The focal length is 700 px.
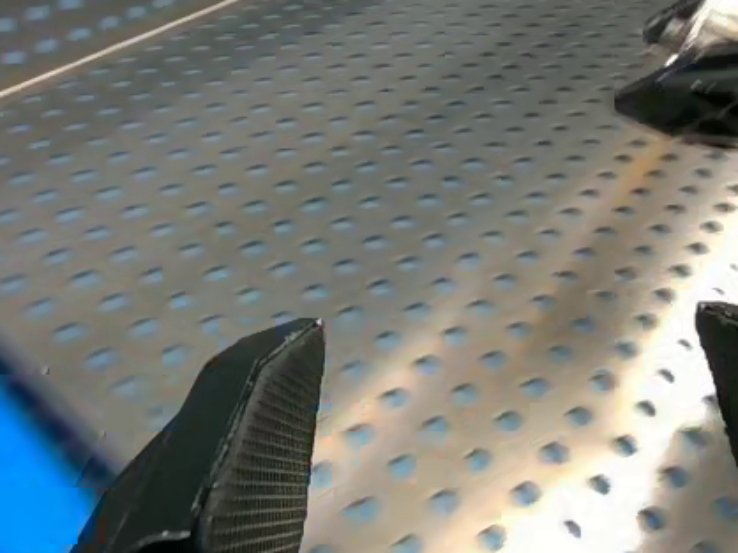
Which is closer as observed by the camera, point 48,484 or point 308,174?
point 48,484

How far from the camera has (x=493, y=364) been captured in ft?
0.70

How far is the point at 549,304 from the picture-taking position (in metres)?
0.23

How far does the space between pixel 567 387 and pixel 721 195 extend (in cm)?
11.9

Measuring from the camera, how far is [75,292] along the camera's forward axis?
235 mm

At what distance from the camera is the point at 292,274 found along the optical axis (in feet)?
0.79

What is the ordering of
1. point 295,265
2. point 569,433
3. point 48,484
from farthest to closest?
point 295,265 > point 569,433 > point 48,484

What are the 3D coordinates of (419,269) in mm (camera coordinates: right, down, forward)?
(18, -2, 241)

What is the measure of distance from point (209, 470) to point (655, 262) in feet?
0.69

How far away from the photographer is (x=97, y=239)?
253 millimetres

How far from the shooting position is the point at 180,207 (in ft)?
0.87

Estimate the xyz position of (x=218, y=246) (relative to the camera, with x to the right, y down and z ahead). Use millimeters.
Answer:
(-52, -11, 250)

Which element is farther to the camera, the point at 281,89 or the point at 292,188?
the point at 281,89

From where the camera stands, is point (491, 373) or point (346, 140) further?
point (346, 140)

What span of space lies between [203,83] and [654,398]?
234mm

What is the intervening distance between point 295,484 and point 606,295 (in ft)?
0.54

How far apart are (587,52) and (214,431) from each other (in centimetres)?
32.2

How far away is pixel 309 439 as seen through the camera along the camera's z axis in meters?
0.10

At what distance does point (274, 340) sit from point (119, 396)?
129mm

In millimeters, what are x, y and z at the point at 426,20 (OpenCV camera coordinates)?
(30, -136, 360)

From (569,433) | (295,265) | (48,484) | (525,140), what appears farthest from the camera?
(525,140)

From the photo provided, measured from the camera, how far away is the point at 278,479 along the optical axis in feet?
0.28

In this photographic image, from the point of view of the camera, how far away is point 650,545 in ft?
0.57
